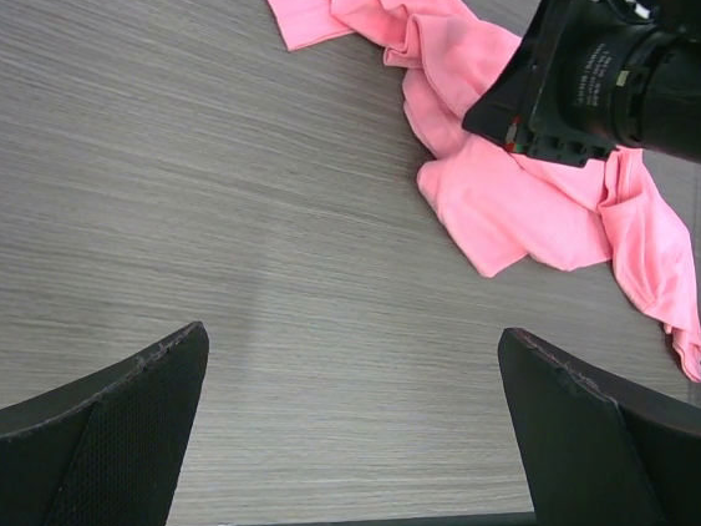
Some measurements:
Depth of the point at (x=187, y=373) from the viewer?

13.1 cm

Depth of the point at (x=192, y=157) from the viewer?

33.0 cm

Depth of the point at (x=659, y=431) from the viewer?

7.0 cm

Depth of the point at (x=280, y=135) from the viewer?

35.7 cm

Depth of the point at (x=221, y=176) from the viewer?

33.6 cm

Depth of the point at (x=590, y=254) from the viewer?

48.0 cm

